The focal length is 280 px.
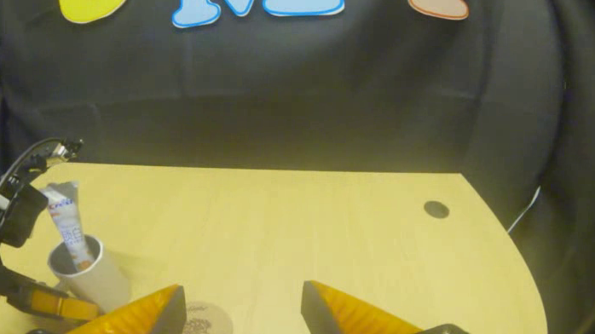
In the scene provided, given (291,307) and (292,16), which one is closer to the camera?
(291,307)

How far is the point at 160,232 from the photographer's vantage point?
375 mm

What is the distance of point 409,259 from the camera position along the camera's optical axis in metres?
0.346

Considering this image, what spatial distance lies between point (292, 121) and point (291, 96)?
0.056 metres

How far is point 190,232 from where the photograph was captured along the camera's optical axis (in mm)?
384

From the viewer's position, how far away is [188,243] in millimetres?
360

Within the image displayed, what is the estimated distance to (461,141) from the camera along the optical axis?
51.1 cm

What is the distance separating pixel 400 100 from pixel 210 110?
0.383 metres

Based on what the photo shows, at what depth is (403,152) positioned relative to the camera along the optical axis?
54.2 centimetres

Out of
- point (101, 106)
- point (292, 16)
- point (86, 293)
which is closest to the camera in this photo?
point (86, 293)

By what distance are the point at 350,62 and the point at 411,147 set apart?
0.226m

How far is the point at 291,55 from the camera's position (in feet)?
1.534

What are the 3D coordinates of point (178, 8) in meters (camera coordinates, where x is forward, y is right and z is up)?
(0.440, -0.223, 0.379)

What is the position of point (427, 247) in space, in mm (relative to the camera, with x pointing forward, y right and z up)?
(365, 201, -132)

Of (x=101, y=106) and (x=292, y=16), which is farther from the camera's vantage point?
(x=101, y=106)

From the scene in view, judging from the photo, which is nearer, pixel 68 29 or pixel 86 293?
pixel 86 293

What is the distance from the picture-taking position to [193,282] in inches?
11.52

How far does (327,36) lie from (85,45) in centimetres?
57.5

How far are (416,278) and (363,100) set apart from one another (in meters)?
0.352

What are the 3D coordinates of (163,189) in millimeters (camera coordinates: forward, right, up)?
(490, -261, -51)

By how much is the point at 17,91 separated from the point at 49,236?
649 mm

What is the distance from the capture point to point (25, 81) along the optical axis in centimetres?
48.1

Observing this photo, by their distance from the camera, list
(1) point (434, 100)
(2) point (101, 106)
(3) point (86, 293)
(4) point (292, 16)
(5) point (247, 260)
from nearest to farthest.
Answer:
(3) point (86, 293) < (5) point (247, 260) < (4) point (292, 16) < (1) point (434, 100) < (2) point (101, 106)
